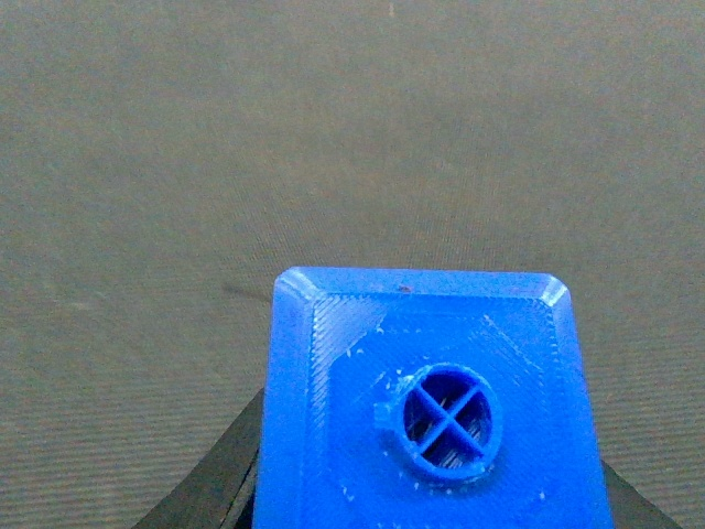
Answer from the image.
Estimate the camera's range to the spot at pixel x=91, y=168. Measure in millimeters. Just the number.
229
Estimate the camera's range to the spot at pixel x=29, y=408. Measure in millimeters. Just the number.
164
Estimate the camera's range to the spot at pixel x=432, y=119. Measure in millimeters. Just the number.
262
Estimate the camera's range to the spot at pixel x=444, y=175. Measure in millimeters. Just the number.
237
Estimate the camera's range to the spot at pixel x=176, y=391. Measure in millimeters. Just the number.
169
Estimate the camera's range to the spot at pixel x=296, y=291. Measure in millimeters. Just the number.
69
